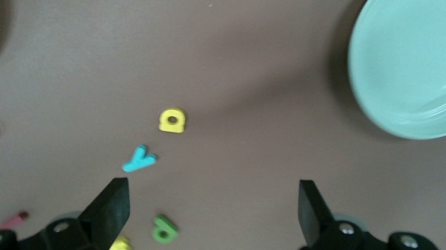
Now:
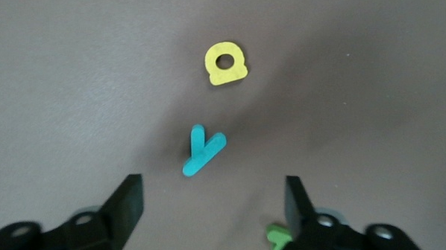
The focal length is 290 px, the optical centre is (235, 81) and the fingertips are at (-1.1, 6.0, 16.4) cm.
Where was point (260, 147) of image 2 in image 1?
[174, 171]
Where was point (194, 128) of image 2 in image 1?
[140, 147]
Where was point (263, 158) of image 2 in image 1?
[173, 177]
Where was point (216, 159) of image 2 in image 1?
[146, 168]
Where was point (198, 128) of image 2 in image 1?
[142, 148]
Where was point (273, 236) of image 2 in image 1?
[157, 221]
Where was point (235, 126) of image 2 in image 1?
[164, 155]
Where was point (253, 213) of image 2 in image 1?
[152, 204]
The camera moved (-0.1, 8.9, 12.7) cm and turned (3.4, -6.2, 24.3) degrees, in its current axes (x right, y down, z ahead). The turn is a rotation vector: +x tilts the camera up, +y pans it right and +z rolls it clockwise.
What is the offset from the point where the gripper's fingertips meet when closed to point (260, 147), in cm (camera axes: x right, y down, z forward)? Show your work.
In image 1: (174, 171)
Lens distortion: small
With the camera's turn undone = (174, 171) rotated by (-3.4, 6.2, -24.3) degrees = (251, 200)
Shift in y = 200 - 147 = 53 px
Pixels from centre = 200 - 81 = 119 px
Depth = (focal length · move down - pixels from centre · move ahead) / shift = (290 · 8.9 - 119 · 12.7) / 53 = (2581 - 1511.3) / 53 = 1069.7 / 53 = 20.2 cm
Right of the camera = (x - centre x) · depth / focal length = (260 - 235) · 20.2 / 290 = 1.7 cm
Down from the camera = (y - centre y) · depth / focal length = (147 - 81) · 20.2 / 290 = 4.6 cm
Offset = (right, down, depth) - fingertips = (1.7, 4.6, 20.2) - (-1.1, 6.0, 16.4) = (2.8, -1.4, 3.8) cm
Is that point where the fingertips would close? no
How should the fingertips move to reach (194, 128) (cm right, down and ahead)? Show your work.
In image 1: (140, 147)
Lens distortion: small
With the camera's turn undone = (140, 147) rotated by (-3.4, 6.2, -24.3) degrees = (210, 190)
Shift in y = 190 - 128 = 62 px
Pixels from centre = 190 - 81 = 109 px
Depth = (focal length · move down - pixels from centre · move ahead) / shift = (290 · 8.9 - 109 · 12.7) / 62 = (2581 - 1384.3) / 62 = 1196.7 / 62 = 19.3 cm
Right of the camera = (x - centre x) · depth / focal length = (194 - 235) · 19.3 / 290 = -2.7 cm
Down from the camera = (y - centre y) · depth / focal length = (128 - 81) · 19.3 / 290 = 3.1 cm
Offset = (right, down, depth) - fingertips = (-2.7, 3.1, 19.3) - (-1.1, 6.0, 16.4) = (-1.6, -2.9, 2.9) cm
Is that point where the fingertips would close? no
